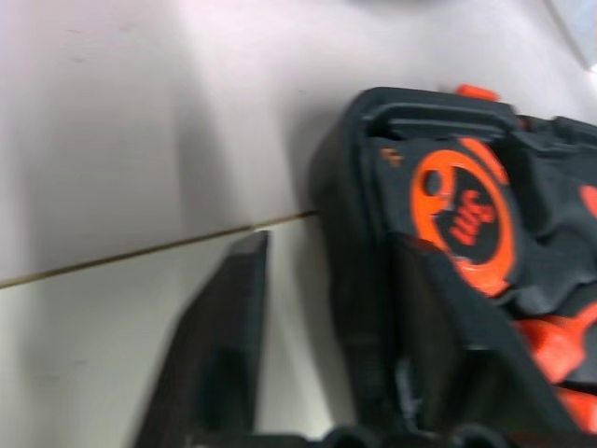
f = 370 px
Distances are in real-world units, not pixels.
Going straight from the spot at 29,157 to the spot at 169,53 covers 0.053 meters.
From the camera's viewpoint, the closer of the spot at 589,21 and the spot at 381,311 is the spot at 381,311.
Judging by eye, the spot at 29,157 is 0.090 meters from the camera.
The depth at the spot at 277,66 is 0.133 meters.
